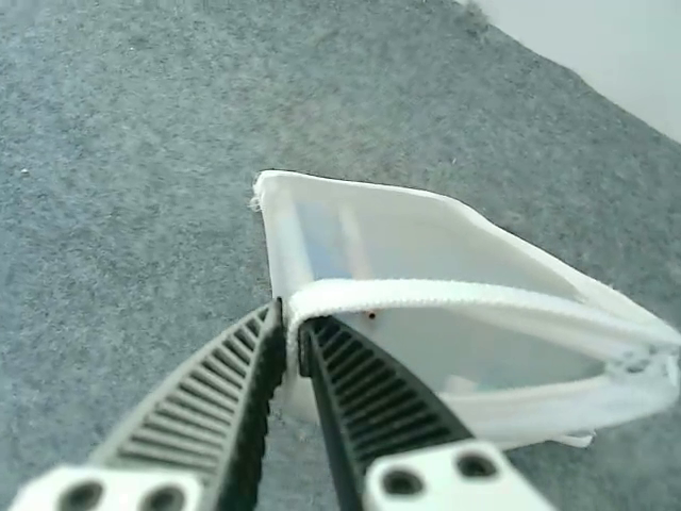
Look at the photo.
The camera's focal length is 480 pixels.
The distance from the camera to the surface at <407, 119> is 14 inches.
Given the surface at <658, 50> and the surface at <22, 258>, the farther one from the lens is the surface at <658, 50>.
The surface at <226, 378> sits 4 inches from the camera.
In the real scene, the surface at <226, 378> and the surface at <407, 119> are separated by 12 inches, point to point.
Measured in 3D, the distance from the surface at <635, 256> to the surface at <22, 258> is 16 inches.
